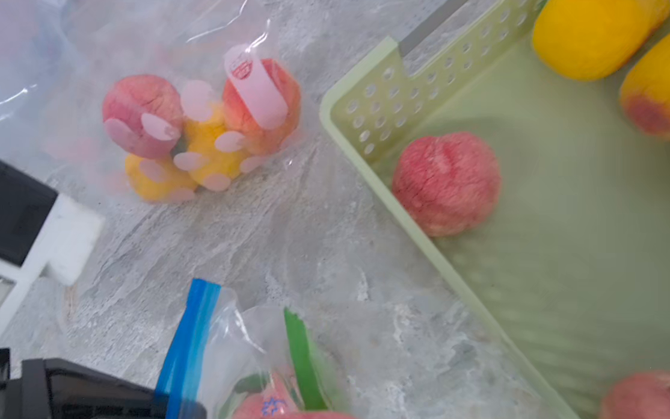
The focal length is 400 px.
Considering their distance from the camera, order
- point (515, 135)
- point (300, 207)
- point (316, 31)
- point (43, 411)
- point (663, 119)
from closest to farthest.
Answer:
point (43, 411), point (663, 119), point (515, 135), point (300, 207), point (316, 31)

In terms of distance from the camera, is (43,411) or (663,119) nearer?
(43,411)

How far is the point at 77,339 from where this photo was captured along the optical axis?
369 mm

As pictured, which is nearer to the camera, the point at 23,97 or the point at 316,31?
the point at 23,97

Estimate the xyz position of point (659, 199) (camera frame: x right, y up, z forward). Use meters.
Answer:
(0.201, 0.003, 0.287)

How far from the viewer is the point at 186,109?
0.290 meters

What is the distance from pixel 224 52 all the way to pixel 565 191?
0.249m

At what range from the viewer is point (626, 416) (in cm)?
20.1

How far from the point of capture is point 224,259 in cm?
35.7

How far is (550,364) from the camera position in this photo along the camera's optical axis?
0.262 m

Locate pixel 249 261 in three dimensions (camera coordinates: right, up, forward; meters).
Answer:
(-0.077, -0.044, 0.349)

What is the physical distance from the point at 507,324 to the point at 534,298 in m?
0.023

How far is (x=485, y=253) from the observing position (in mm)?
300

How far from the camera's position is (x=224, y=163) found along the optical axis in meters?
0.332

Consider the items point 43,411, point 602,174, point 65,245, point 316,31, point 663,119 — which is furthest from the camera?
point 316,31

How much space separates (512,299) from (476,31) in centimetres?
17.2

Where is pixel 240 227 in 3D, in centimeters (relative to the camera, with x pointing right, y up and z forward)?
(-8.9, -1.7, 36.6)

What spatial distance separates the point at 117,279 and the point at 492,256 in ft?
1.124

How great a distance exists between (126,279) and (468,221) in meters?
0.319

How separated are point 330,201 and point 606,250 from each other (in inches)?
7.58

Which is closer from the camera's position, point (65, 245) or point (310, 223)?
point (65, 245)

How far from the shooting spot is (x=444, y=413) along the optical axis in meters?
0.264

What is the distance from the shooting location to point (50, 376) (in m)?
0.159
